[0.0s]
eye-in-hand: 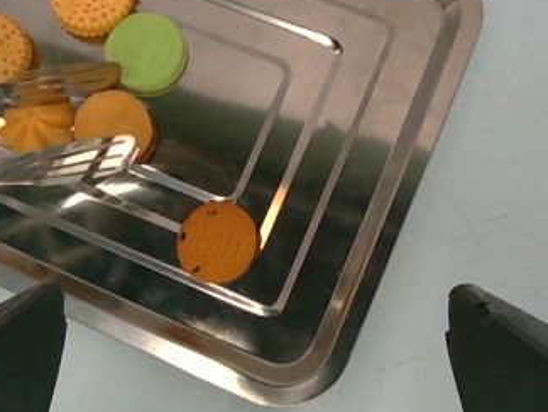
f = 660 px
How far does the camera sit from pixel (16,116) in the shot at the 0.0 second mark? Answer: The depth is 36 centimetres.
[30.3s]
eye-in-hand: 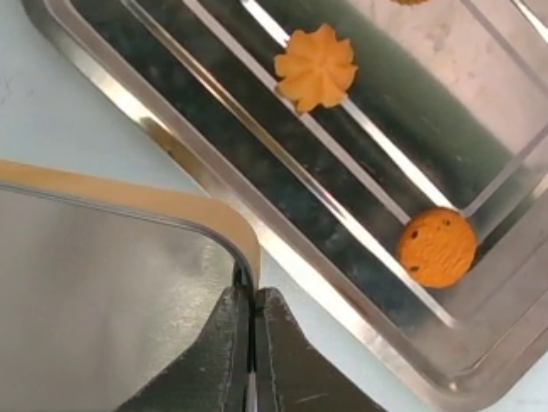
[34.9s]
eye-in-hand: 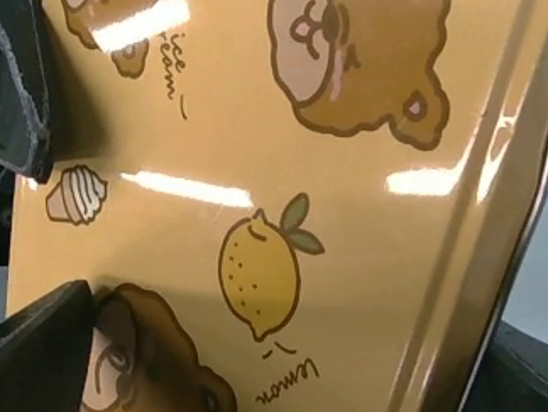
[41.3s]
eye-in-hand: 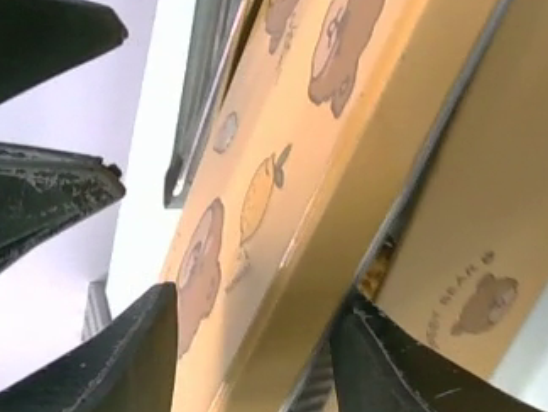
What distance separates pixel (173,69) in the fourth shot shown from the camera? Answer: Its depth is about 47 centimetres.
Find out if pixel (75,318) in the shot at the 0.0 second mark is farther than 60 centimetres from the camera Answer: no
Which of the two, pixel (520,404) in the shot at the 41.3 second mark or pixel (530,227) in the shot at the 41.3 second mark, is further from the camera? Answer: The farther one is pixel (530,227) in the shot at the 41.3 second mark.
